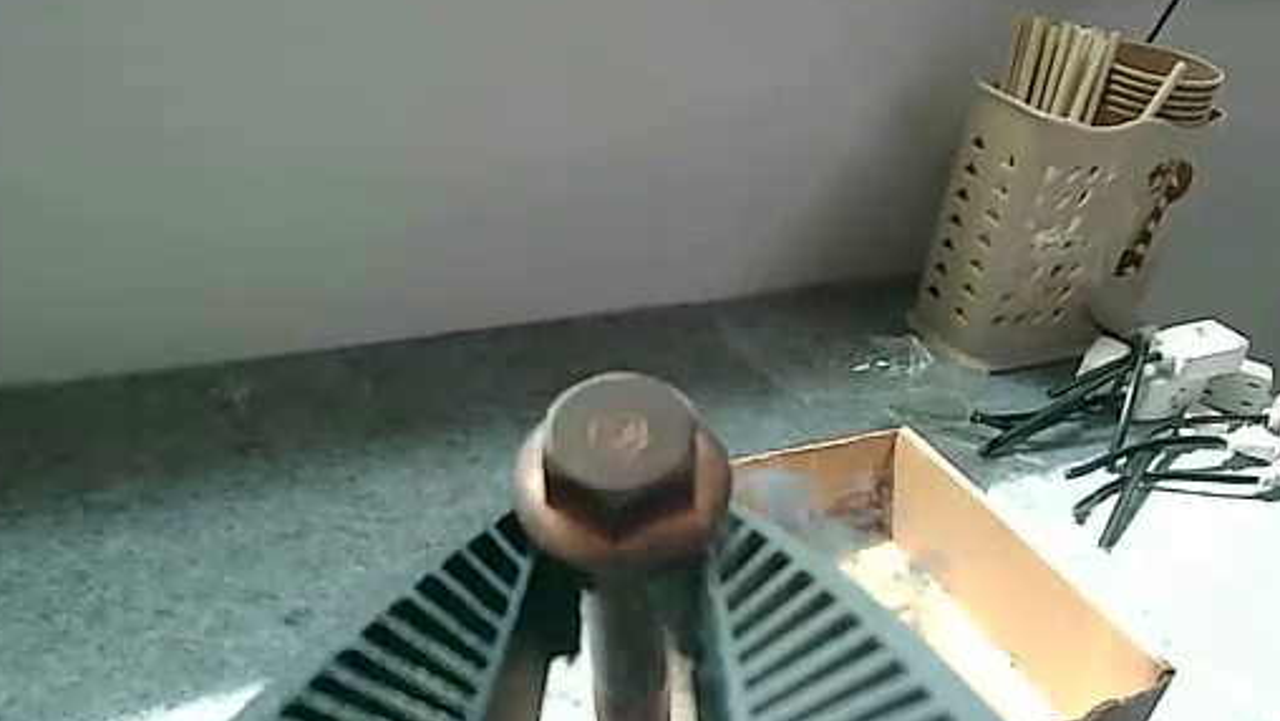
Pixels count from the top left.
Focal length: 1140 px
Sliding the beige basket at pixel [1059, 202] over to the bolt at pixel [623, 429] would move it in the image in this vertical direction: down.
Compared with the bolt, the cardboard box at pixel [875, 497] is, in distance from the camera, farther.
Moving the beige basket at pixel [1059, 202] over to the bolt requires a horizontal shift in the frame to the left.
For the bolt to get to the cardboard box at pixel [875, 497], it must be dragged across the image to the right.
